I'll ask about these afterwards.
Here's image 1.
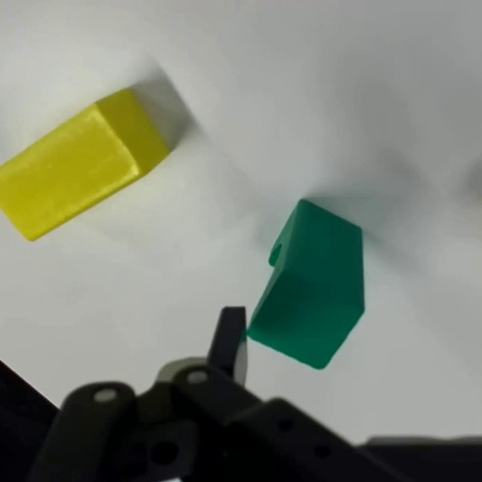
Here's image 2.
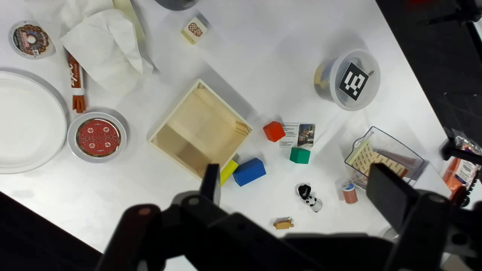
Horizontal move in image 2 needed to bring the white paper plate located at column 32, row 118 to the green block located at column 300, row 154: right.
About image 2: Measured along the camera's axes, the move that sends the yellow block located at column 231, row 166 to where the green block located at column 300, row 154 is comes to 141 mm to the right, 21 mm up and 48 mm forward.
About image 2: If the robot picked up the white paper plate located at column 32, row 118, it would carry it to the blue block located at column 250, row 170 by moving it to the right in the frame.
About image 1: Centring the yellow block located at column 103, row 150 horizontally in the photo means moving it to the right.
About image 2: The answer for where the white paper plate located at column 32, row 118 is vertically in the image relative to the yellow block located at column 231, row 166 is up.
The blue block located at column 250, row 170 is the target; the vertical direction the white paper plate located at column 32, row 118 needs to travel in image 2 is down.
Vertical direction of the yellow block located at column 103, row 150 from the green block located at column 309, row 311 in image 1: up
